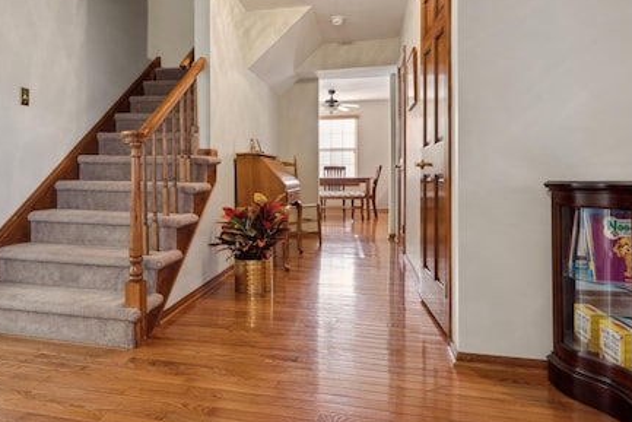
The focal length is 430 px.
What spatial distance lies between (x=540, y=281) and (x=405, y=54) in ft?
10.2

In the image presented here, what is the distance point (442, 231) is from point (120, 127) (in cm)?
294

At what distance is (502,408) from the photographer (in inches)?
67.6

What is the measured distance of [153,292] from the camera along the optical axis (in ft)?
7.85

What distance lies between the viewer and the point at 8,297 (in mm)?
2253

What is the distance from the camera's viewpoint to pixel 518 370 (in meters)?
2.01

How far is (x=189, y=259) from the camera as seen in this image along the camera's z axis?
2839 mm

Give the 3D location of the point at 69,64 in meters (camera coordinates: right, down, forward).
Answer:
(-1.94, -1.15, 3.12)

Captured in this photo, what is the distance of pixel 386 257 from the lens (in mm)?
4606

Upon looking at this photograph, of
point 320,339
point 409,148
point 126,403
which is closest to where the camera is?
point 126,403

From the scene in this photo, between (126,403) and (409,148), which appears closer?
(126,403)

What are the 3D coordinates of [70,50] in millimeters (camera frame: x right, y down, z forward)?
(-1932, -1264, 3117)

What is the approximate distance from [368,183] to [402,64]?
4333mm

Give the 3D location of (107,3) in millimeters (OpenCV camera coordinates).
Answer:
(-1867, -1855, 3550)

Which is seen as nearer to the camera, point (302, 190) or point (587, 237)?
point (587, 237)

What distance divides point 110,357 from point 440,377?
1.52m

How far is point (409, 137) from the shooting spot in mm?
3934

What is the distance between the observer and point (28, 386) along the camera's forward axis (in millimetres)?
1704

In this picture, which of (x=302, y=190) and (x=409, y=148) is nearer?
(x=409, y=148)

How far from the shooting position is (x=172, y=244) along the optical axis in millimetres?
2636

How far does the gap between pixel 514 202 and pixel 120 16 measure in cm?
367

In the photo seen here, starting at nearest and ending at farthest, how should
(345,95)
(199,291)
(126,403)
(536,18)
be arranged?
(126,403) < (536,18) < (199,291) < (345,95)

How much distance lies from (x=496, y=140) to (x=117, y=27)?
346 cm
